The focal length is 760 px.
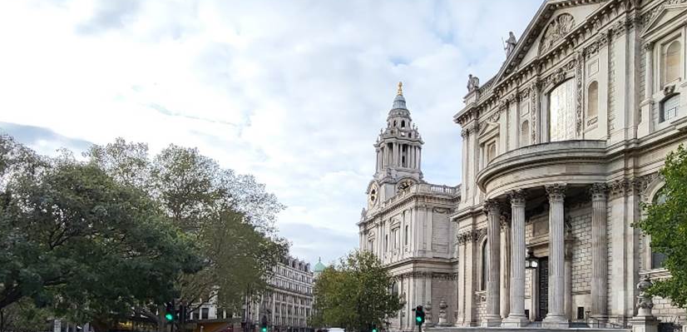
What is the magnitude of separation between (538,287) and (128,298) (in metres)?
29.6

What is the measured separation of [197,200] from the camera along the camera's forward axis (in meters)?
56.0

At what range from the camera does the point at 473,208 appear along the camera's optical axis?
63.2 meters

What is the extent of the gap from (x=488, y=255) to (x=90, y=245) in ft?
95.8

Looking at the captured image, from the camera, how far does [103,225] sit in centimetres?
2998

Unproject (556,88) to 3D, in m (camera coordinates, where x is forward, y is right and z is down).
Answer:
(50.81, 14.26, -5.15)

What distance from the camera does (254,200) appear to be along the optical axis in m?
59.9

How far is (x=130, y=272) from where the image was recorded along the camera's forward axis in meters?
29.2

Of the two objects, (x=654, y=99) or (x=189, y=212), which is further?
(x=189, y=212)

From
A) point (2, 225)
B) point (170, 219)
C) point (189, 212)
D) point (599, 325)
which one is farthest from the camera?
point (189, 212)

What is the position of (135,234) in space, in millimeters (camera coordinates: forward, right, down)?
(30343, -8249, 2717)

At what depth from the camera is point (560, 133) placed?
49923mm

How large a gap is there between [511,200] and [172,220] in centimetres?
2278

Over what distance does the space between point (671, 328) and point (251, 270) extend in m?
31.5

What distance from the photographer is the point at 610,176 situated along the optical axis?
41471 mm

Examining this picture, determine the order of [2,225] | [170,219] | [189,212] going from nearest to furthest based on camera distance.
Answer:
[2,225] < [170,219] < [189,212]

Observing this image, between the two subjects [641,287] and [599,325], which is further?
[599,325]

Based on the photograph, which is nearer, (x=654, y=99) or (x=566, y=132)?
(x=654, y=99)

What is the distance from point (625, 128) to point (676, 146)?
4.61m

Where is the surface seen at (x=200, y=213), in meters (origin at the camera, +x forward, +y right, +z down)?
(56.46, -10.51, 3.53)

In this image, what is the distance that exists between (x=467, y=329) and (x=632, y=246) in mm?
12257

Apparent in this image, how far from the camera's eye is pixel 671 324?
31925mm

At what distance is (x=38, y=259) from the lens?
27.0 meters
